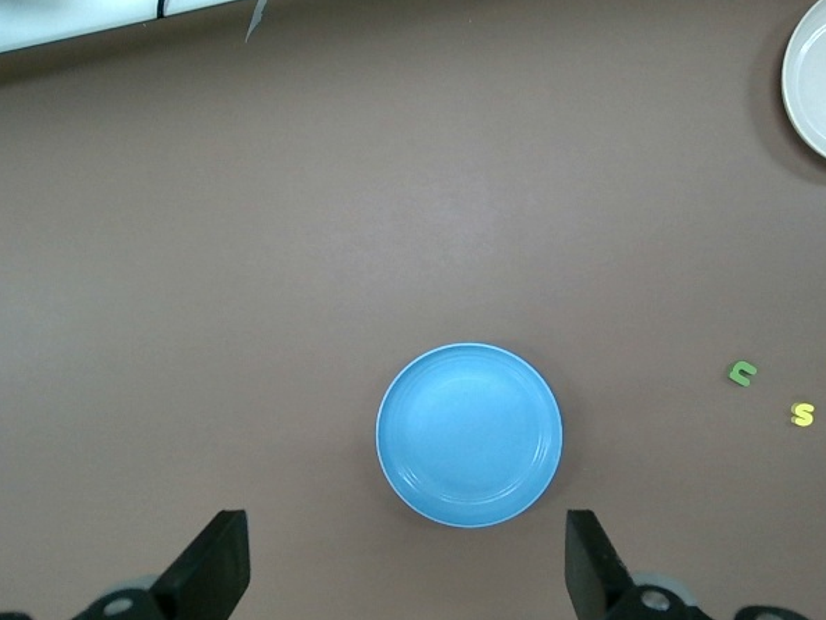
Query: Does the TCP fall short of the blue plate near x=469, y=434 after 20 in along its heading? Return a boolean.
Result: False
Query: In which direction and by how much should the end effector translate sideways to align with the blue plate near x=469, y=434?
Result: Right: 39 mm.
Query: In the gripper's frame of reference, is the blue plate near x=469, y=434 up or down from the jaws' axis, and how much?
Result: Down: 102 mm.
